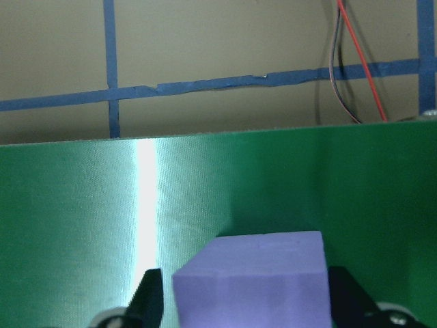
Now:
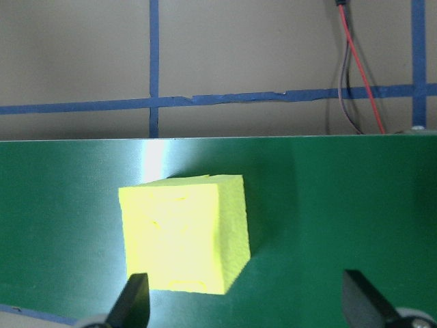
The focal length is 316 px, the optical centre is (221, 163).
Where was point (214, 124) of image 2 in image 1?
[184, 117]
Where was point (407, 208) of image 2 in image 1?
[422, 217]
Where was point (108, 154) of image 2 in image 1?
[51, 160]
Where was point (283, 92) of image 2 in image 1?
[263, 75]
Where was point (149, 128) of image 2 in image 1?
[109, 124]
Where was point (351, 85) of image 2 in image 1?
[344, 63]
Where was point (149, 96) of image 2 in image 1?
[107, 88]
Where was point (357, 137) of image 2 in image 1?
[356, 128]
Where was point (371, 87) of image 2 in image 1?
[368, 65]
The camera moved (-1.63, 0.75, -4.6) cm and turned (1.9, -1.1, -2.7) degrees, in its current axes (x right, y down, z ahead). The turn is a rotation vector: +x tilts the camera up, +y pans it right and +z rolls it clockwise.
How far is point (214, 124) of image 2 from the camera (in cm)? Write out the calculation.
Match in image 1: (184, 117)
Lens distortion: small
Corrected for the turn = (184, 117) rotated by (-1.9, 1.1, 2.7) degrees = (192, 126)
Disparity in x = 192 − 214 = -22 px
Pixels from centre = 192 − 221 = -29 px
Depth = (focal length × move right − pixels from centre × move ahead) ÷ disparity = (316 × (-1.63) − (-29) × (-4.6)) ÷ (-22) = (-515.08 − 133.4) ÷ (-22) = -648.48 ÷ (-22) = 29.5 cm
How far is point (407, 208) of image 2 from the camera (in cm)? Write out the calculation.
Match in image 1: (422, 217)
Lens distortion: small
Corrected for the turn = (422, 217) rotated by (-1.9, 1.1, 2.7) degrees = (429, 238)
Disparity in y = 238 − 208 = 30 px
Pixels from centre = 238 − 163 = 75 px
Depth = (focal length × move down − pixels from centre × move ahead) ÷ disparity = (316 × 0.75 − 75 × (-4.6)) ÷ 30 = (237 − (-345)) ÷ 30 = 582 ÷ 30 = 19.4 cm
